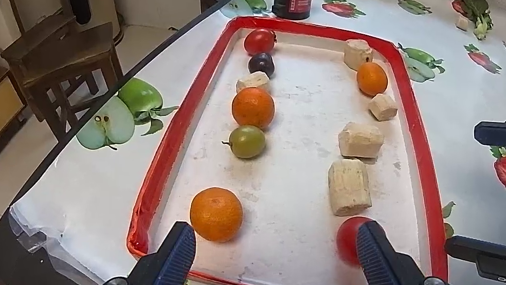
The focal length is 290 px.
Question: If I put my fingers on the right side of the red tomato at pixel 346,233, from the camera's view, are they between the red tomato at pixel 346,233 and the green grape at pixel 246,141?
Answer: No.

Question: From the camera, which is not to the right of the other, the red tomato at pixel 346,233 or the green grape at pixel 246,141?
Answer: The green grape.

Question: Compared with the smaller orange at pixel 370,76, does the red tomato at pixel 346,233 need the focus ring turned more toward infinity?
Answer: No.

